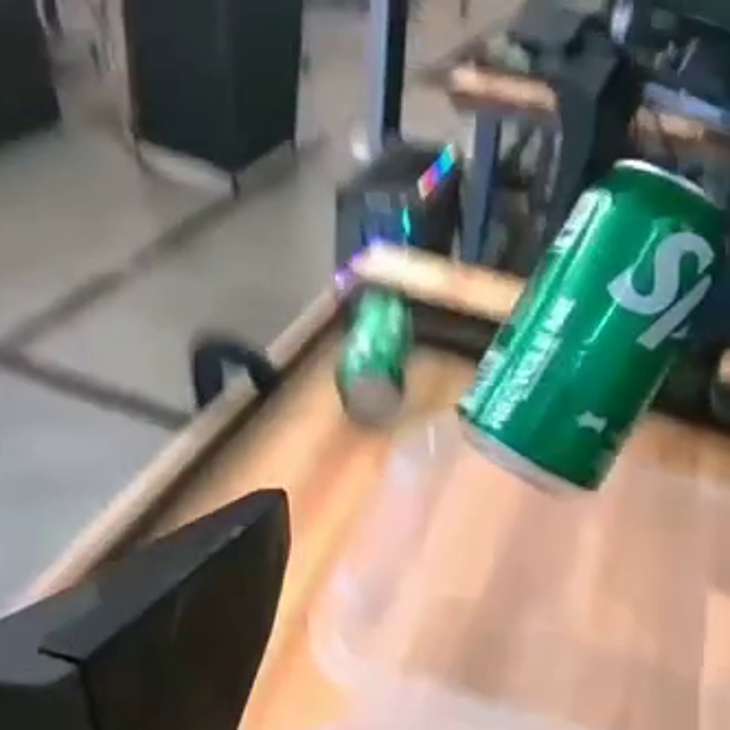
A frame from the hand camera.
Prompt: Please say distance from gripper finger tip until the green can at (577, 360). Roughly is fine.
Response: 15 cm.

